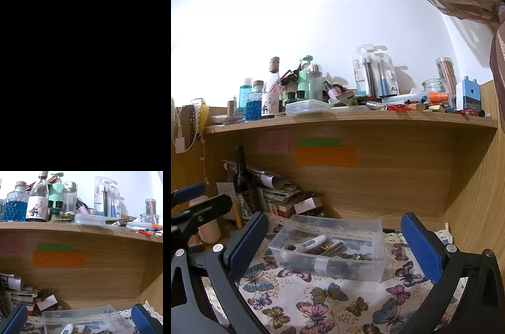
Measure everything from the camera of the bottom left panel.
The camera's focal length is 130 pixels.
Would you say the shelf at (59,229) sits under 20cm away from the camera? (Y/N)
N

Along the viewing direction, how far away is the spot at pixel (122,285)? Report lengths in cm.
I'd say 55.6cm.

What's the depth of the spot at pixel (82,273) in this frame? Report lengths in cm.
Estimated at 50.4cm.

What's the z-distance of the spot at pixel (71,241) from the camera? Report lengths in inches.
That's 18.8in.

